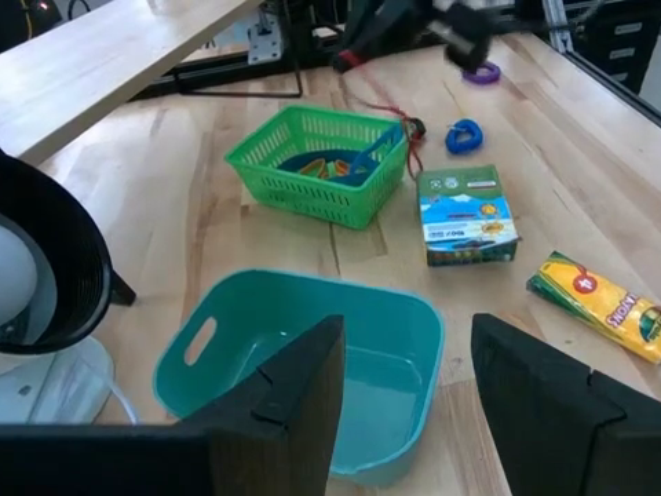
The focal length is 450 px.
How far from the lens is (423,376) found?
284 millimetres

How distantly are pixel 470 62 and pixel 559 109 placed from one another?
19.5 centimetres

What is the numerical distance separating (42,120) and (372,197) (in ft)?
0.81

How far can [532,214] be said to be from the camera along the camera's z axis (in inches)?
14.99

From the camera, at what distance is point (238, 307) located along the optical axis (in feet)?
1.01

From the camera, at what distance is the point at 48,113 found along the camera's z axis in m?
0.33

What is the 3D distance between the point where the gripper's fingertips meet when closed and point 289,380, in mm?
46

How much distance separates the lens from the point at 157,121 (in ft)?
2.10

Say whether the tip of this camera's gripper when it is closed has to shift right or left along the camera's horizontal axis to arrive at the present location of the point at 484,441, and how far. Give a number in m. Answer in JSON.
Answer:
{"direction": "right", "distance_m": 0.070}

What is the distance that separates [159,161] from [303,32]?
302 millimetres

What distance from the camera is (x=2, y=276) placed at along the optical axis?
0.23 meters

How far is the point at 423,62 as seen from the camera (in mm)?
652

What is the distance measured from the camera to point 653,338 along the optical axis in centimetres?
25.7

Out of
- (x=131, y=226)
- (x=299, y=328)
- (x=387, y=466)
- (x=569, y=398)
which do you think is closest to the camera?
(x=569, y=398)

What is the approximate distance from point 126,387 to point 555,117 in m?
0.50

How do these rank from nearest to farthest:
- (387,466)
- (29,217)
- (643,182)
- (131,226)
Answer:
(387,466) < (29,217) < (643,182) < (131,226)

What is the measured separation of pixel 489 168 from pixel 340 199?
0.14 metres

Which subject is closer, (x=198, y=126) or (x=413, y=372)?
(x=413, y=372)

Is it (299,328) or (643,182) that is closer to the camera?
(299,328)

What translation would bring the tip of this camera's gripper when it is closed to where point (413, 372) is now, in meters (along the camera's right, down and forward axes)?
(0.035, 0.062, 0.182)

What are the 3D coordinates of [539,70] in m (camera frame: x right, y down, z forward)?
(0.282, -0.239, 0.577)

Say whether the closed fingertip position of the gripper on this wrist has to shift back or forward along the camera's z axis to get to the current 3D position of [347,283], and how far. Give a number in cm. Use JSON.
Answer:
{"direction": "forward", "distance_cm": 16.8}

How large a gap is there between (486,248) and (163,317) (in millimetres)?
260

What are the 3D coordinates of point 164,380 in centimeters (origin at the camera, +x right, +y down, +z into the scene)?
(-9.4, 7.6, 26.1)

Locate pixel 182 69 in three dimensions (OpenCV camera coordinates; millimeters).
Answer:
(-228, -277, 713)

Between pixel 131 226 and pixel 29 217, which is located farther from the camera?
pixel 131 226

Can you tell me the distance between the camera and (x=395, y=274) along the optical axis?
35.8 cm
